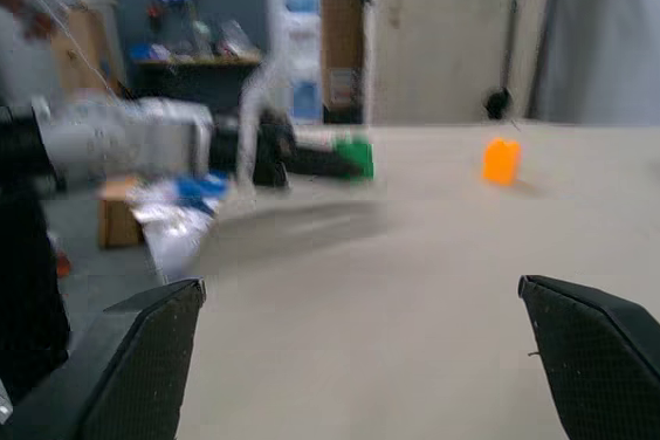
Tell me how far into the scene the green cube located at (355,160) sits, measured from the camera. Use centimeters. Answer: 43.7 cm
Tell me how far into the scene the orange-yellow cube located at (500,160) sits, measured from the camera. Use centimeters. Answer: 52.7 cm
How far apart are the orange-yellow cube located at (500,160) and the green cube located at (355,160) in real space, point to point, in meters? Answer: 0.192 m
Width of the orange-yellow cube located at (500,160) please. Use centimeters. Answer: 4.2 cm
